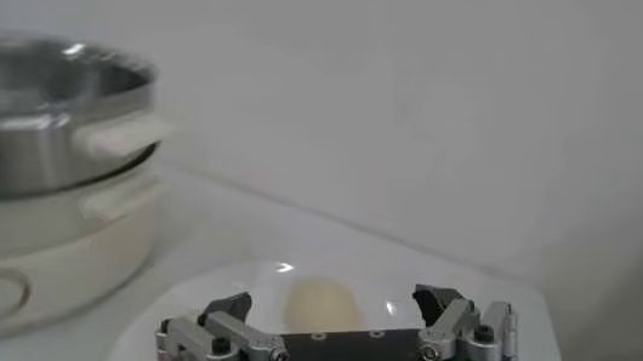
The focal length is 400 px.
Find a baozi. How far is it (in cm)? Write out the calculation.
Pixel: (320, 304)
Opposite edges: (285, 305), (356, 305)
Size in the image = 356 − 285 = 71 px
Real size ≈ 7.8 cm
Distance = focal length × real size / size in the image = 400 × 7.8 / 71 = 43.9 cm
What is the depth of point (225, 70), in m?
0.612
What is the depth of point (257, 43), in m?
0.575
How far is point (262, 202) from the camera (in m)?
0.667
